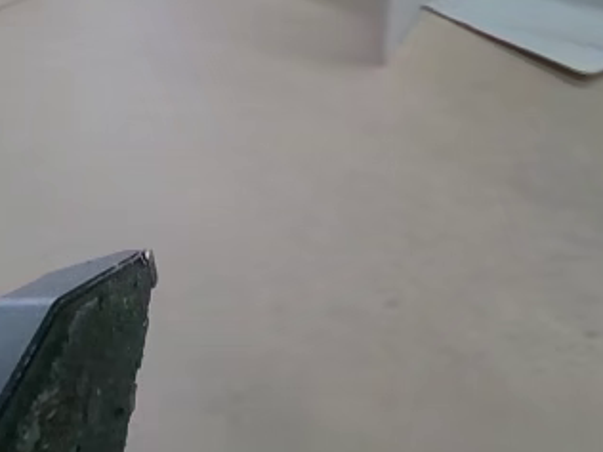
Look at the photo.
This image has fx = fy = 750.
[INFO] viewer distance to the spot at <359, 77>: 26.7 centimeters
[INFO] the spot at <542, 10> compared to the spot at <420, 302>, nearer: The spot at <420, 302>
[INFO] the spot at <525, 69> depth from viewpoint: 28.0 centimeters
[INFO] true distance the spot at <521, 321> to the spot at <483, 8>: 18.1 centimeters
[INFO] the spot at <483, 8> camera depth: 31.7 centimeters
